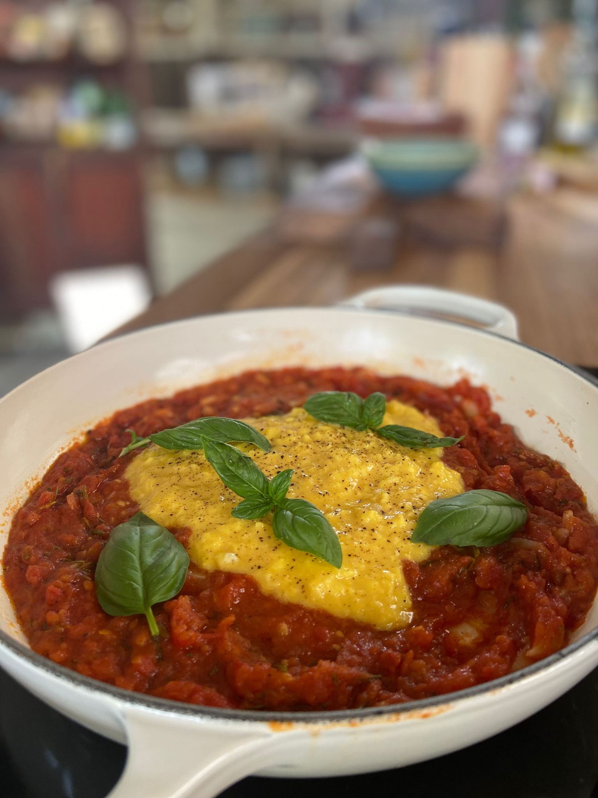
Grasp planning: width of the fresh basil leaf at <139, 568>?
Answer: I'd estimate 3.9 cm.
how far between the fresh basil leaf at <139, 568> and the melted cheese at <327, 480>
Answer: I'd say 11.0 cm.
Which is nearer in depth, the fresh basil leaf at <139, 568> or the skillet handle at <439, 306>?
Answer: Going with the fresh basil leaf.
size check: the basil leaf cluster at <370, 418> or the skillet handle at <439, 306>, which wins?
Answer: The skillet handle, by longest dimension.
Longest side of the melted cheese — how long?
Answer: Estimated 16.3 cm.
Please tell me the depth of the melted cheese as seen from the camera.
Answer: It's 51.8 cm away.
